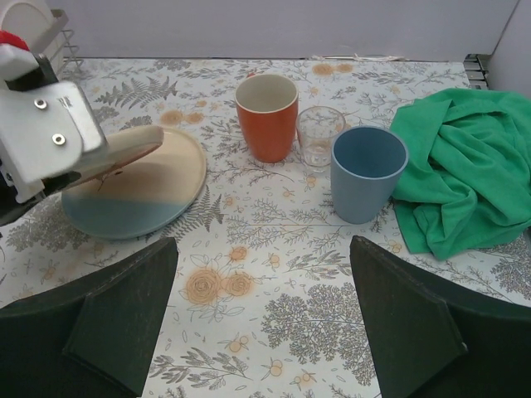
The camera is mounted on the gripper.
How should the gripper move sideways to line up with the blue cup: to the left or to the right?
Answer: Right
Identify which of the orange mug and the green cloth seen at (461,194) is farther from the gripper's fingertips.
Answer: The orange mug
